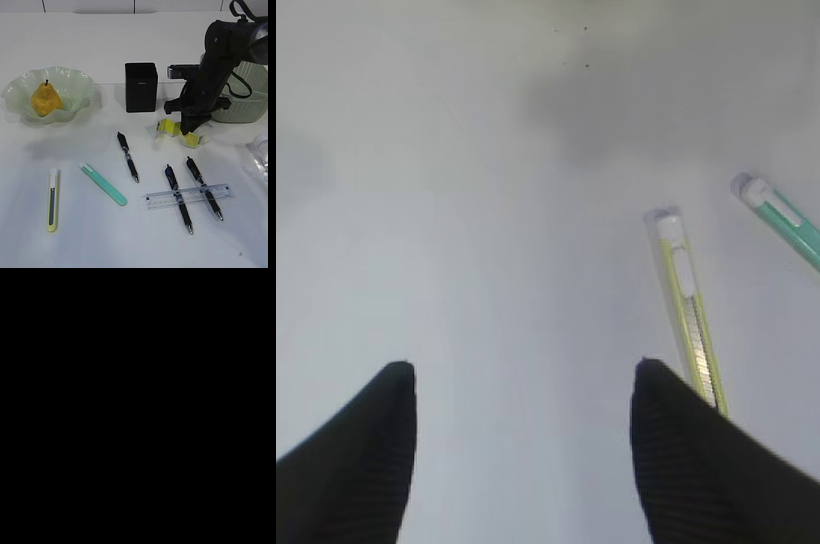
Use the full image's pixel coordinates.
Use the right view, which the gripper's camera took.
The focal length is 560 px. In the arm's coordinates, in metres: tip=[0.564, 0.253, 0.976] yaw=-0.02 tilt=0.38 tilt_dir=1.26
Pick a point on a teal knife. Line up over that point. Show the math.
Teal knife: at (813, 242)
Going straight down, the gripper lands at: (479, 306)
Error right in the picture ≈ 0.197 m
Error up in the picture ≈ 0.038 m
Picture right, in the arm's axes = (cos(yaw), sin(yaw)) = (cos(-0.02), sin(-0.02)) = (1.000, -0.020)
Picture up, in the arm's axes = (-sin(yaw), cos(yaw)) = (0.020, 1.000)
Move = error right × picture right + error up × picture up = 0.197 × (1.000, -0.020) + 0.038 × (0.020, 1.000) = (0.198, 0.034) m
Target = tip + move = (0.564, 0.253) + (0.198, 0.034) = (0.762, 0.287) m
Distance to move = √(0.198² + 0.034²) = 0.201 m
Lined up already (within 0.02 m)? 0.201 ≥ 0.02, so no
